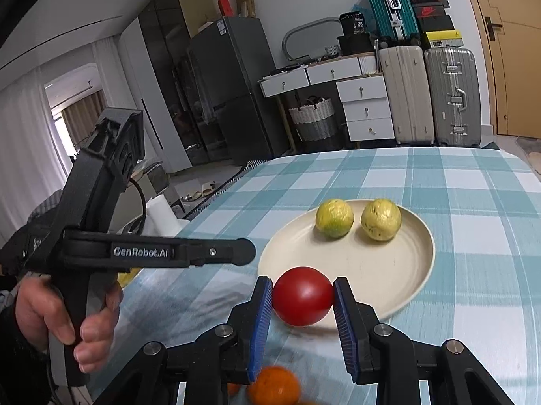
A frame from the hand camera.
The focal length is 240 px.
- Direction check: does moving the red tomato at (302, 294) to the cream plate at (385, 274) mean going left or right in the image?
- right
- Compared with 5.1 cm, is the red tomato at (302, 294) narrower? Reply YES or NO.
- YES
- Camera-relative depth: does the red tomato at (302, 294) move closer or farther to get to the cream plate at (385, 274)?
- farther
